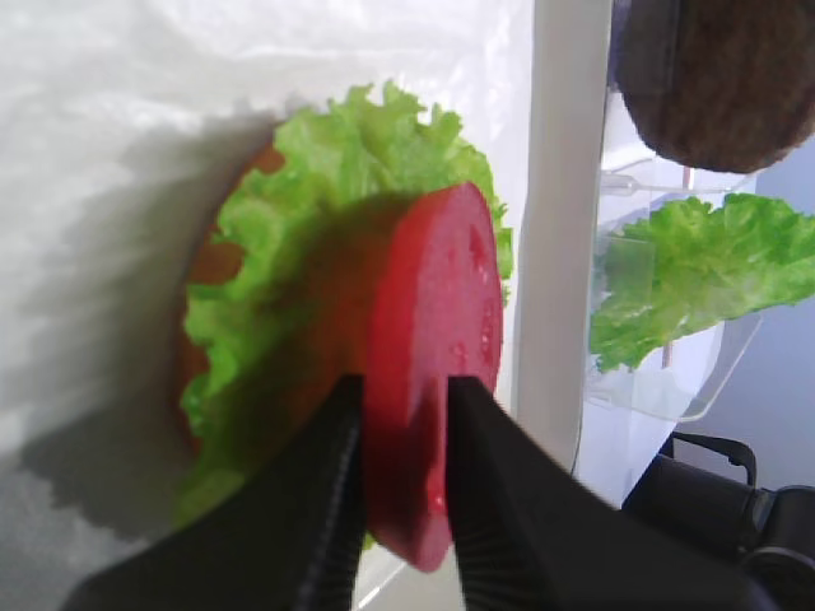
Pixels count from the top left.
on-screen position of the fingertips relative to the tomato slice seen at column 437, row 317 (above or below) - Below.
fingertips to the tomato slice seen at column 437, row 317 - 21 mm.
